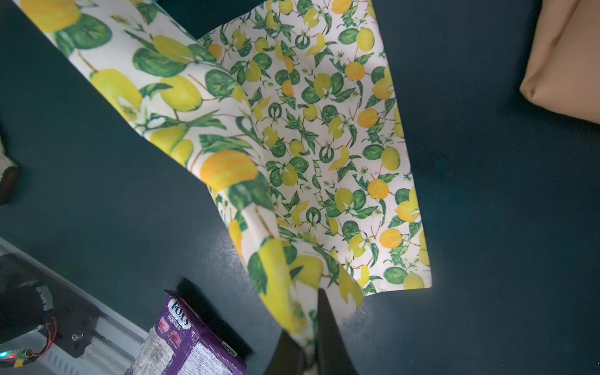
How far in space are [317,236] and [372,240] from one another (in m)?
0.063

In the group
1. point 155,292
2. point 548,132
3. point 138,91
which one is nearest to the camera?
point 138,91

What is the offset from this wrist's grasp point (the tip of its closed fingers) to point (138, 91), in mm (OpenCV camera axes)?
(-82, -92, 9)

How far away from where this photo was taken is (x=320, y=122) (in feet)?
0.824

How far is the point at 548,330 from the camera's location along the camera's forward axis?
0.218 m

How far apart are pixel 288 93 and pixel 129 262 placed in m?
0.323

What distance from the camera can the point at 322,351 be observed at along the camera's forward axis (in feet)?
0.201

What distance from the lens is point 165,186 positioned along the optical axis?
0.300 meters

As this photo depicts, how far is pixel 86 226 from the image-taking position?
32.4 centimetres

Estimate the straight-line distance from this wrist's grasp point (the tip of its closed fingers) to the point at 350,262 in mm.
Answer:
165

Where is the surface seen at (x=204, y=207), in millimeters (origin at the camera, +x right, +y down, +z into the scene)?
(-140, 33, 288)

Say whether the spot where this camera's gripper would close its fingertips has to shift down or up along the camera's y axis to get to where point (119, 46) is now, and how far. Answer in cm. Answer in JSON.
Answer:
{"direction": "up", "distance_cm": 11.3}

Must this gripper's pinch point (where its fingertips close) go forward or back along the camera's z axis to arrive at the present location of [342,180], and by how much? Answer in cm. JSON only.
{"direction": "forward", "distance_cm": 15.4}

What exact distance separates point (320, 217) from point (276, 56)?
192 mm

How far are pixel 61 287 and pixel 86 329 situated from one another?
0.243 feet

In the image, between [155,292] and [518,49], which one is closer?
[518,49]

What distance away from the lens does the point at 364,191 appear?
244mm

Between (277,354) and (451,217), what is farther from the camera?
(451,217)

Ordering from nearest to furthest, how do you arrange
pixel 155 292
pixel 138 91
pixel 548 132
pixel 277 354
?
pixel 277 354, pixel 138 91, pixel 548 132, pixel 155 292

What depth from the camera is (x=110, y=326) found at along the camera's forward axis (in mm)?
311

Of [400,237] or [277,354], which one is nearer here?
[277,354]

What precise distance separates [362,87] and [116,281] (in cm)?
42.9

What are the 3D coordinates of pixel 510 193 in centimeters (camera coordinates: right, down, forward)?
(21.7, 1.2, 22.4)

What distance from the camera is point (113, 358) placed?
0.309 metres

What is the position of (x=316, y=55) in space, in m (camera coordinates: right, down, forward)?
(0.012, -0.141, 0.251)

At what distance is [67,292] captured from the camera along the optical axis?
321mm

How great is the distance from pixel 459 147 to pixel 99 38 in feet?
0.990
